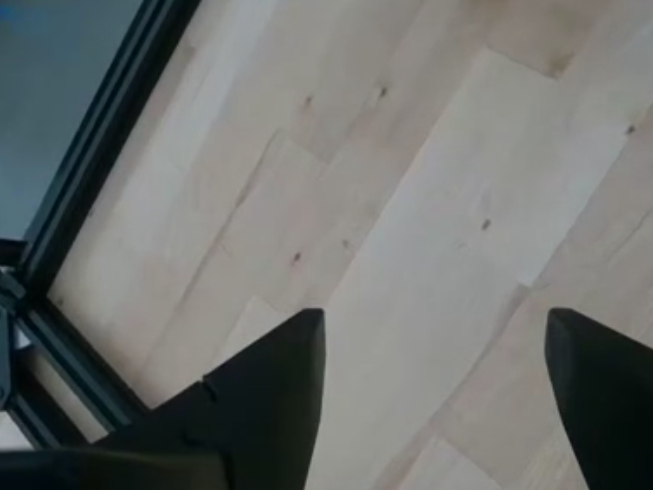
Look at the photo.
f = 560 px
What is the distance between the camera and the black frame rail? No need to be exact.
About 42 centimetres.
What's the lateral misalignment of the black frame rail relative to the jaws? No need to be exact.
Should be 30 centimetres left.
